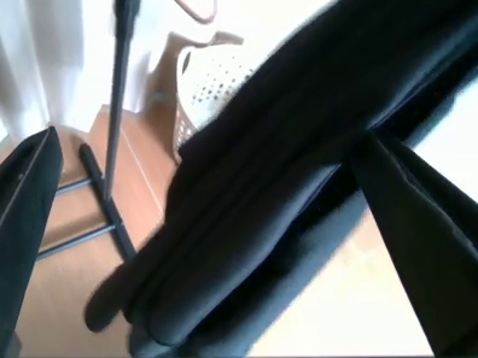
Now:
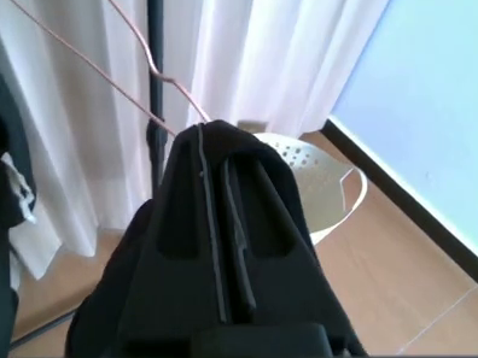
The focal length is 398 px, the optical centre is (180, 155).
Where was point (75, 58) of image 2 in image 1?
out of view
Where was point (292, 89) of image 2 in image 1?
[282, 5]
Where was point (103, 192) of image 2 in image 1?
[58, 81]
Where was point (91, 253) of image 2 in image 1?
hidden
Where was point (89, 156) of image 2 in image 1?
[46, 35]
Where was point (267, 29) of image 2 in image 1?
out of view
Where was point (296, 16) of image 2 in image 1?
out of view
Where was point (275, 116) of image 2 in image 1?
[258, 33]
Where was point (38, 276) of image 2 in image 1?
out of view
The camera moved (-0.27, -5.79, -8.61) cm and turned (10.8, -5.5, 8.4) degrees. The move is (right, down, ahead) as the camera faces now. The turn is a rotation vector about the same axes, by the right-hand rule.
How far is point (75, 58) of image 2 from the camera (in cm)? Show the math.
Same point in image 1: out of view, so can't triangulate
Depth ≈ 78.5 cm
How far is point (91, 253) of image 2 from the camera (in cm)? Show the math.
Same point in image 1: hidden, so can't triangulate
Depth ≈ 127.7 cm
